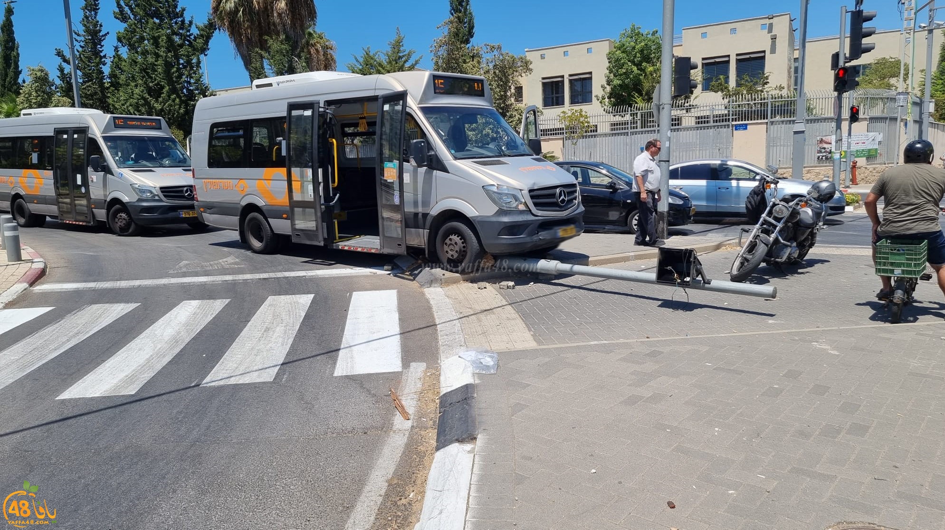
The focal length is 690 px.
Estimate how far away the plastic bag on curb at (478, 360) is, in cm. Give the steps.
Edge pixels: (459, 356), (498, 356)
True span ~ 33.6 cm
Span in the image = 498 - 459 = 39 px
Depth = focal length * true span / span in the image = 690 * 33.6 / 39 = 594.5 cm
